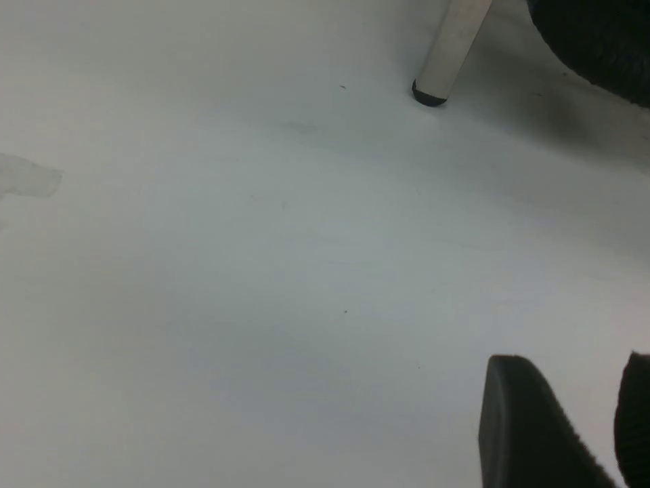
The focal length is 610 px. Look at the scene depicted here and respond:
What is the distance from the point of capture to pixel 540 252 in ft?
0.97

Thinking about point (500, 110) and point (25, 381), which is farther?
point (500, 110)

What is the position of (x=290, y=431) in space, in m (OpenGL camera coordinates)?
(-0.011, -0.062, -0.201)

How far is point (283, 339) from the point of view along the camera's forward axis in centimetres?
22.3

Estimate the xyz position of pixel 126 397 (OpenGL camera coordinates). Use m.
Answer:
(-0.062, -0.048, -0.194)

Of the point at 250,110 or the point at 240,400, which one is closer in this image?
the point at 240,400

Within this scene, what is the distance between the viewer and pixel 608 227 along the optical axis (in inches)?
12.79

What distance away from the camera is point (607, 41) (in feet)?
0.90

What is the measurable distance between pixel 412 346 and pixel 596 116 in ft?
0.82

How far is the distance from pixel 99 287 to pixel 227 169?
0.08 meters

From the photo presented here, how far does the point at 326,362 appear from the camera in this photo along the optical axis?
0.728 feet

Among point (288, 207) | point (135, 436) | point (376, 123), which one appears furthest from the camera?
point (376, 123)

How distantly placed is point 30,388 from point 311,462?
89 mm

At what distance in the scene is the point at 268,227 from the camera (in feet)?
0.84

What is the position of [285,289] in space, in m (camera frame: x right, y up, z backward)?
(-0.015, -0.018, -0.238)

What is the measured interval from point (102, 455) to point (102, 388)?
0.02 meters

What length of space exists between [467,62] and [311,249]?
0.21 m

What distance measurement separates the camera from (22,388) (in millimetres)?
187

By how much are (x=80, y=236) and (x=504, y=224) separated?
19.5 cm

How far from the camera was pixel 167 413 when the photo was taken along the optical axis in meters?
0.19

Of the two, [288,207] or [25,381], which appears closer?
[25,381]

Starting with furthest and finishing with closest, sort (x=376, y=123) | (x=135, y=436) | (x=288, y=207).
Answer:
(x=376, y=123) → (x=288, y=207) → (x=135, y=436)

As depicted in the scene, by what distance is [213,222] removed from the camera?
0.25 meters
